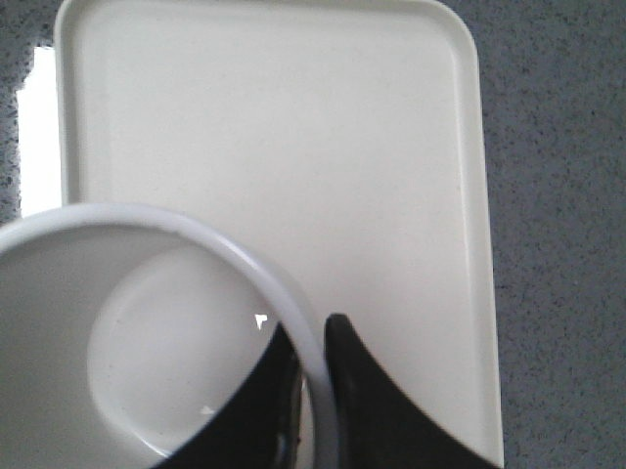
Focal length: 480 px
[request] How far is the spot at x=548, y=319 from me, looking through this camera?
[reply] about 29.9 centimetres
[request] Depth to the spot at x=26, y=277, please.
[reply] about 12.3 centimetres
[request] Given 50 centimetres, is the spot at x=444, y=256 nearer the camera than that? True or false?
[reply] true
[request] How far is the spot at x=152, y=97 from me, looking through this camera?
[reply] about 24.2 centimetres
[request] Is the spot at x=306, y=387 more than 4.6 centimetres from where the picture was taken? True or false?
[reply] true
